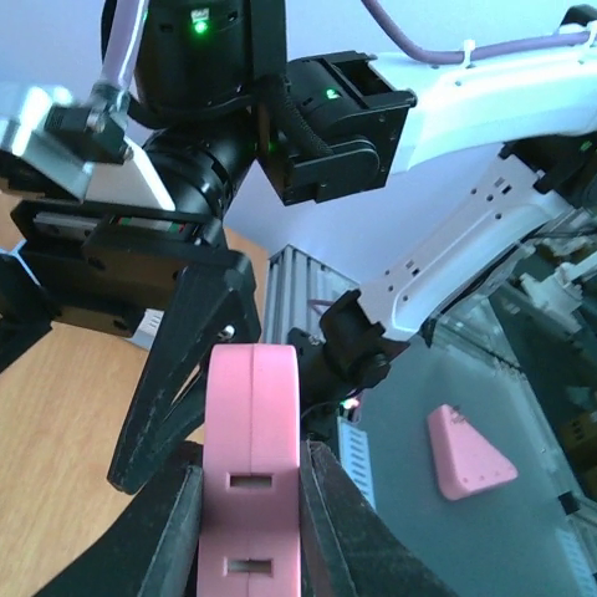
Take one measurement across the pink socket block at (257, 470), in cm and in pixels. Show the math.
Actual size ≈ 1.6 cm
Edge pixels: (204, 470), (297, 470)
Apparent size = 297 - 204 = 93 px
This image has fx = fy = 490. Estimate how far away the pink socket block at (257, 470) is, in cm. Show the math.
Depth = focal length · actual size / apparent size = 490 · 1.6 / 93 = 8.4 cm
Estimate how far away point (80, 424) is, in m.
0.415
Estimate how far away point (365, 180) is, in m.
0.270
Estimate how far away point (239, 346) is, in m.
0.095
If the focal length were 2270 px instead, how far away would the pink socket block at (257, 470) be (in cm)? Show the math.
Depth = focal length · actual size / apparent size = 2270 · 1.6 / 93 = 39.1 cm
